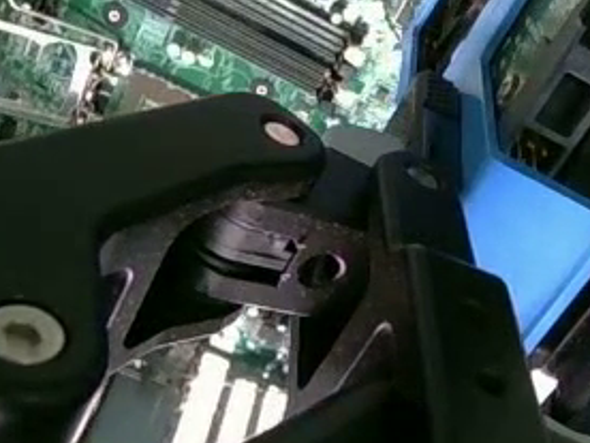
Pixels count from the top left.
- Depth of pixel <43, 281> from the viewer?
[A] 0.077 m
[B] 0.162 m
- A
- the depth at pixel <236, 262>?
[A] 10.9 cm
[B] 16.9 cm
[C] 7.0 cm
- A
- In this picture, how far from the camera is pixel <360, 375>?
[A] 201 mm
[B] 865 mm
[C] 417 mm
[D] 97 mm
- D
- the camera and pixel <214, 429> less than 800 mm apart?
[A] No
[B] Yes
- B
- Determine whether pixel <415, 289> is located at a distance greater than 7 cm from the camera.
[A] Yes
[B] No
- A
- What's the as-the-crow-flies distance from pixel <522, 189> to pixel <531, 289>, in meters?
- 0.018 m.
